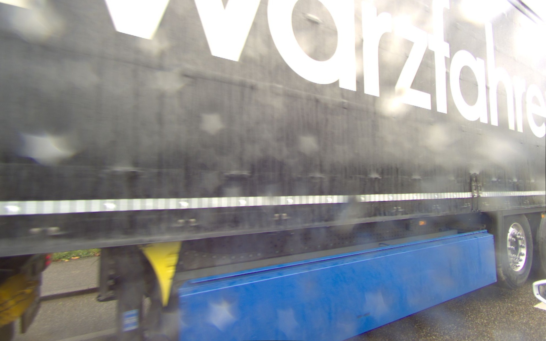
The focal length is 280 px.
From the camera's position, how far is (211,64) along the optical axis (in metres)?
1.51

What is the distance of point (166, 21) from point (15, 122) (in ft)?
2.48

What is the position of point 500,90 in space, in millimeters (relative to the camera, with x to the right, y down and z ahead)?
(2772, -971, 3444)

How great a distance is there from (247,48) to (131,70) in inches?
26.1

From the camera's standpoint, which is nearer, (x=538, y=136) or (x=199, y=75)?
(x=199, y=75)

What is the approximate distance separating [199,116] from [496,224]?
3.62m

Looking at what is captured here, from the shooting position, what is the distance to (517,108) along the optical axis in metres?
3.66

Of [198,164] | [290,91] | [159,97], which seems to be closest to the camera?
[159,97]

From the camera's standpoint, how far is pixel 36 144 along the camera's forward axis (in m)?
1.14

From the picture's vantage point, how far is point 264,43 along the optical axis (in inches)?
64.0

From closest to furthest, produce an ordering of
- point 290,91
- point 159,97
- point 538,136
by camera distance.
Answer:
point 159,97, point 290,91, point 538,136

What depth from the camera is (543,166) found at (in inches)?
166

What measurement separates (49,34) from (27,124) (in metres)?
0.37

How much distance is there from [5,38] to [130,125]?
0.51 meters

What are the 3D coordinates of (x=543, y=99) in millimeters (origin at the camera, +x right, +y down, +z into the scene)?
(4002, -1053, 4173)

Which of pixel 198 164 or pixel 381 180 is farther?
pixel 381 180

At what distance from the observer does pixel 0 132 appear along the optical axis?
1046 millimetres

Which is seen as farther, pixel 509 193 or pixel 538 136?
pixel 538 136

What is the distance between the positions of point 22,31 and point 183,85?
63 cm

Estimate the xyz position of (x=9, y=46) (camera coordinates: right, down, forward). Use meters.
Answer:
(-1.00, -0.45, 1.05)

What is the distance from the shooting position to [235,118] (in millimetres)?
1585

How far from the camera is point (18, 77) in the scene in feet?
3.67

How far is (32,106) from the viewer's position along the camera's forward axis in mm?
1081
